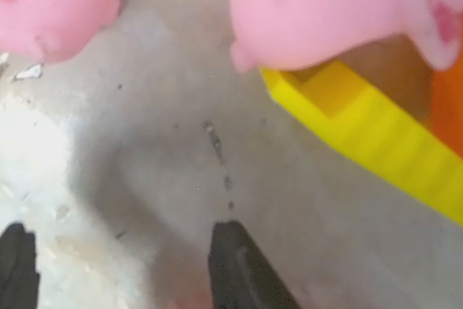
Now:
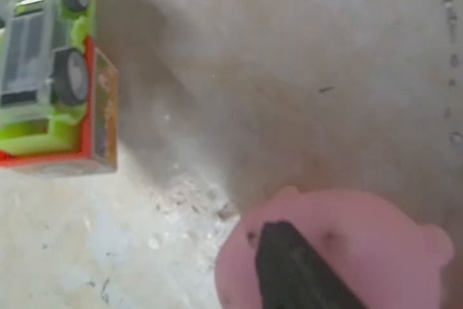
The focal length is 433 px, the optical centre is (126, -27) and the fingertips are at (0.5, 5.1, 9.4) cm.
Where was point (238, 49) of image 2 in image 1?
[30, 211]
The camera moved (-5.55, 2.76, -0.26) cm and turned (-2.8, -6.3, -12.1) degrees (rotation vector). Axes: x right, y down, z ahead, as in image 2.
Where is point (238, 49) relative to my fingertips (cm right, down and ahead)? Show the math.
Same point in image 1: (30, 211)
Lens distortion: small
Without the rotation = (30, 211) rotated by (2.8, 6.3, 12.1) degrees = (37, 160)
Shift in x = 37 − 238 = -201 px
Pixels from centre = 37 − 126 = -89 px
Depth = (focal length × move right − pixels from centre × move ahead) ÷ shift = (433 × (-5.55) − (-89) × (-0.26)) ÷ (-201) = (-2403.15 − 23.14) ÷ (-201) = -2426.29 ÷ (-201) = 12.1 cm
Right of the camera = (x − centre x) × depth ÷ focal length = (238 − 126) × 12.1 ÷ 433 = 3.1 cm
Down from the camera = (y − centre y) × depth ÷ focal length = (49 − (-27)) × 12.1 ÷ 433 = 2.1 cm
From the fingertips = (right, down, depth) − fingertips = (3.1, 2.1, 12.1) − (0.5, 5.1, 9.4) = (2.6, -3.0, 2.7) cm
Between the fingers? no
